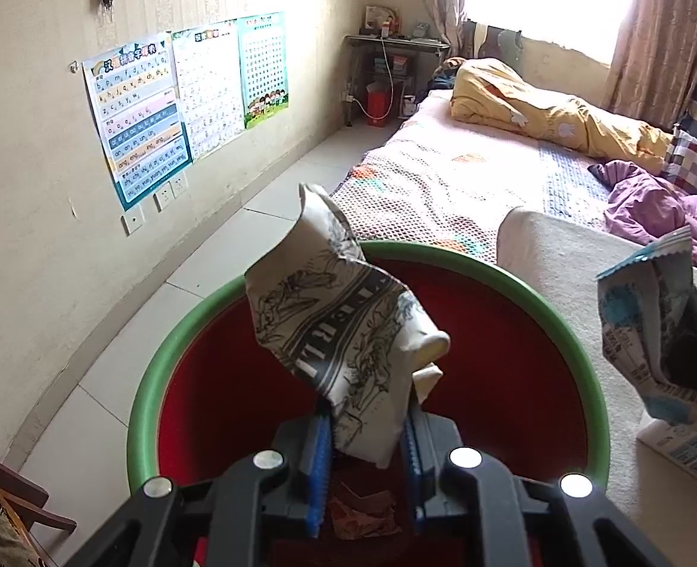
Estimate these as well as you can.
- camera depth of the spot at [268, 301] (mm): 98
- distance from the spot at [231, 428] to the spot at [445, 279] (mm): 168
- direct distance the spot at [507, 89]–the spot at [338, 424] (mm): 1820
